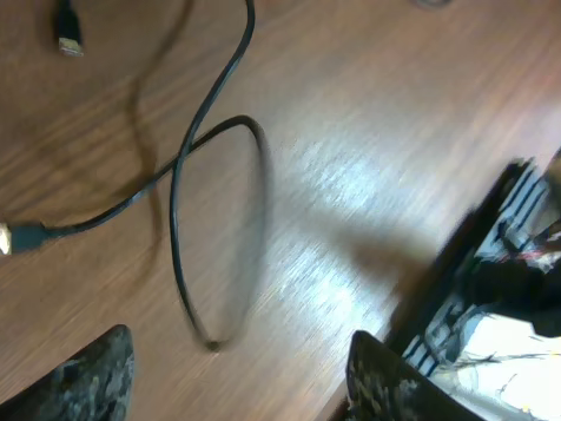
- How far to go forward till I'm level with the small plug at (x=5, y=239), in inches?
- 5.3 inches
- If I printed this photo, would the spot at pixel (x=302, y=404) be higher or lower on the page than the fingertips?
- lower
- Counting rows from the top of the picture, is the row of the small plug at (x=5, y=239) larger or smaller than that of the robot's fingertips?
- smaller
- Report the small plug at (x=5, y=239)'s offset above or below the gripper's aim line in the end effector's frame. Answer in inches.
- down 1.9 inches
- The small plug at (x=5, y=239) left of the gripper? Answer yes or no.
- yes
